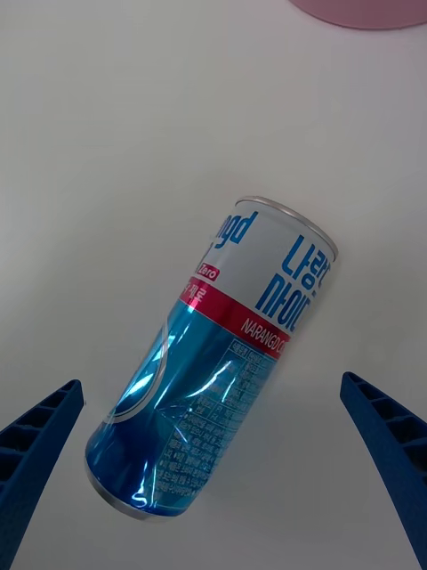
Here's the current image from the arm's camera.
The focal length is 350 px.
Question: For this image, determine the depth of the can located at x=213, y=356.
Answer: 5.2 in

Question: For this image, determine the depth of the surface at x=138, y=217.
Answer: 8.2 in

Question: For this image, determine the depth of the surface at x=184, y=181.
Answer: 8.1 in

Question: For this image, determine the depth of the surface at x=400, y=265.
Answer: 6.8 in

